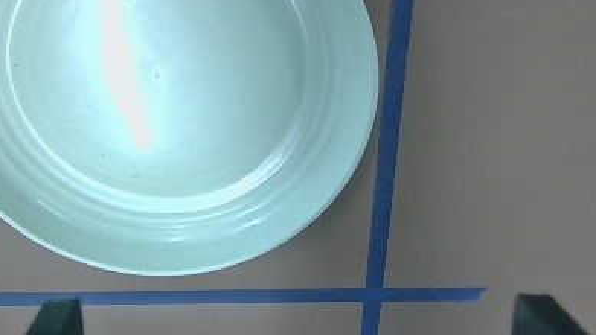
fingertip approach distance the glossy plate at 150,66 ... 173 mm
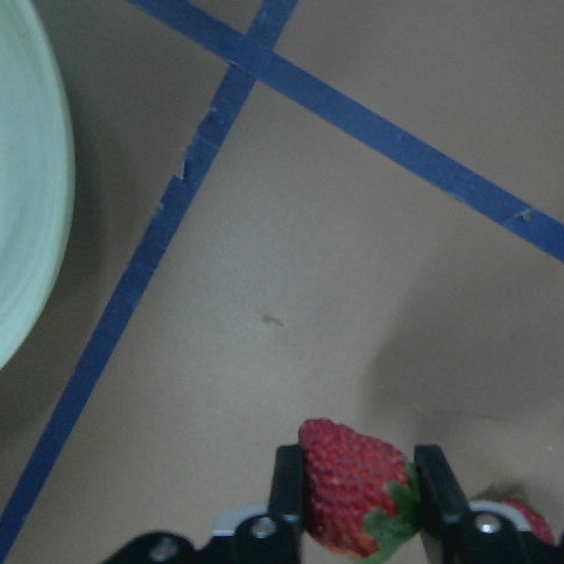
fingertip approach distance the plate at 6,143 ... 29 mm
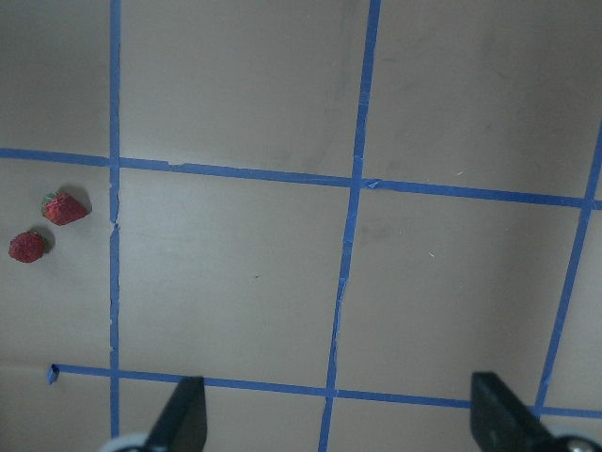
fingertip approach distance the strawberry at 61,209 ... 264 mm
